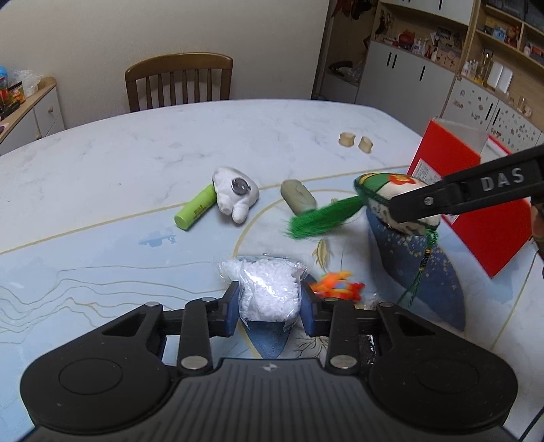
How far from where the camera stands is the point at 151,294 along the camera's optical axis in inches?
7.24

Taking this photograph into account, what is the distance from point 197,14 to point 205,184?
3.227 feet

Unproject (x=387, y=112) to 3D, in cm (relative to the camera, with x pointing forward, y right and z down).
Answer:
(211.6, 114.3, -111.0)

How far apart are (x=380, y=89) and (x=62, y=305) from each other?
2700 mm

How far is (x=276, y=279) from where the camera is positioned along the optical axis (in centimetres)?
14.7

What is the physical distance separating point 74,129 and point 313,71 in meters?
1.228

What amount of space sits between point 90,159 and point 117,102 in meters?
0.822

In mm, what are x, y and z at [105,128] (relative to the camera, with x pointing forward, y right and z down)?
(372, -302, -180)

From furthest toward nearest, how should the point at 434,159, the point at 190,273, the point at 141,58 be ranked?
the point at 141,58, the point at 434,159, the point at 190,273

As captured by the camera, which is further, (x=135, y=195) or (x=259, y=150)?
(x=259, y=150)

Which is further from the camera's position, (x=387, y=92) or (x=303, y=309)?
(x=387, y=92)

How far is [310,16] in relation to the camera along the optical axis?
94.2 centimetres

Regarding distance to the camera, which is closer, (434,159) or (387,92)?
(434,159)

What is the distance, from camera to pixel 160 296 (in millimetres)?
184

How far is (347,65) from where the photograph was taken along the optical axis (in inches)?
98.75

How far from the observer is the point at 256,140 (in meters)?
0.373

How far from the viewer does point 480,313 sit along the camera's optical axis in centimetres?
19.9

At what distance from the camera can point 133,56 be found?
0.767 metres

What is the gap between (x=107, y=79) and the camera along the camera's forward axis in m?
0.773

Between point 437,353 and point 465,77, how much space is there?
223.4 centimetres

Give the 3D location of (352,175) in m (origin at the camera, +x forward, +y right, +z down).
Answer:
(0.340, 0.116, -0.070)

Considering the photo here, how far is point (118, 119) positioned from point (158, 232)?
32.8 cm

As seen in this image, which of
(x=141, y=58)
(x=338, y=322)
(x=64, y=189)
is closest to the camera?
(x=338, y=322)
